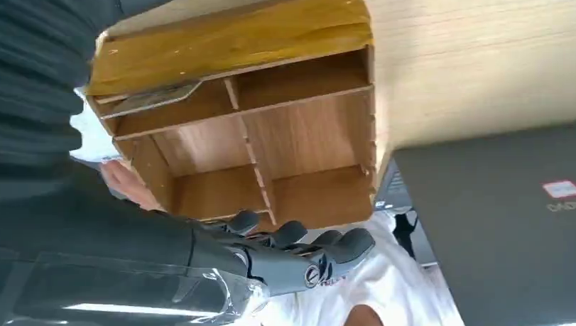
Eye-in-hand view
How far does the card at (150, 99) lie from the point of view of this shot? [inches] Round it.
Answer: The camera is 8in from the card at (150, 99).
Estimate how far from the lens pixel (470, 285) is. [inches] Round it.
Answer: Around 13in.
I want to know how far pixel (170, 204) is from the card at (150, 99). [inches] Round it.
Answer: Roughly 5in.
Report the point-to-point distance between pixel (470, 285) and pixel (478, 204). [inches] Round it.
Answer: About 4in, straight-line.
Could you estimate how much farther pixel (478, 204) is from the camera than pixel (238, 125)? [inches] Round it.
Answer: Depth difference is 4in.
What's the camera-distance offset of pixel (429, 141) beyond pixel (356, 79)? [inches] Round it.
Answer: Roughly 9in farther from the camera.
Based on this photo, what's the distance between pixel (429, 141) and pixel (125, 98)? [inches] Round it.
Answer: About 16in apart.
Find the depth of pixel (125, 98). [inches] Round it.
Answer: 9in, roughly.
